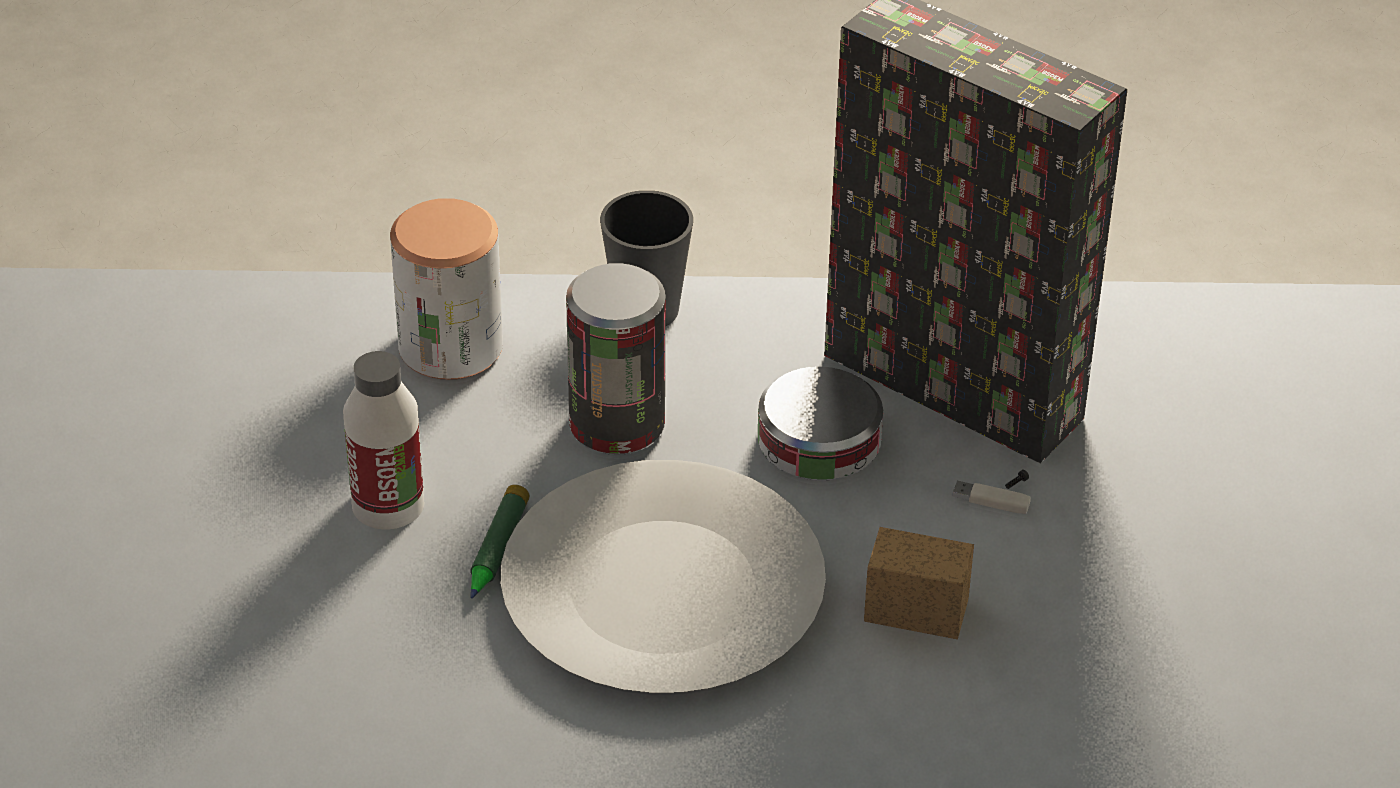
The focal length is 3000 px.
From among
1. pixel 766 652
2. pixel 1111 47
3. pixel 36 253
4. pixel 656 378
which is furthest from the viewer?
pixel 1111 47

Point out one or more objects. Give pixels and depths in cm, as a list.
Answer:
- can [820,423]: 202.4 cm
- plate [663,576]: 195.9 cm

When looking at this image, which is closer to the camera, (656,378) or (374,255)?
(656,378)

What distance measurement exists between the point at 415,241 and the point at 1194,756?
62.7 centimetres

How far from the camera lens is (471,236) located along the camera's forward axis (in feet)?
6.722

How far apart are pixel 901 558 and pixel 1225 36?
1.747 m

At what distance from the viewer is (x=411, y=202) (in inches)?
128.21

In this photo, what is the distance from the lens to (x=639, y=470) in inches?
79.34

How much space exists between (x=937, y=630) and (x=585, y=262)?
52.08 inches

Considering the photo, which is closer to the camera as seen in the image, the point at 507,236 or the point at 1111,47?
the point at 507,236

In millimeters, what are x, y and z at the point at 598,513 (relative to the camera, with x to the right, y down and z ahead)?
(-67, 79, 1994)

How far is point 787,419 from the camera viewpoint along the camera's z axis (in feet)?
6.648

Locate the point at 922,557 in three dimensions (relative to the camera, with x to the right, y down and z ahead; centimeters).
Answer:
(14.2, 10.4, 190.7)

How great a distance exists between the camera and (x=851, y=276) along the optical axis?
2.062 meters

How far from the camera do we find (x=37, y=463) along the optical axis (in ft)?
6.684

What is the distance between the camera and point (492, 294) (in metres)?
2.072

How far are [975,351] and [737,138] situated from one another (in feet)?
4.444

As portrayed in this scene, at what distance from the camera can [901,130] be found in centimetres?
195.3
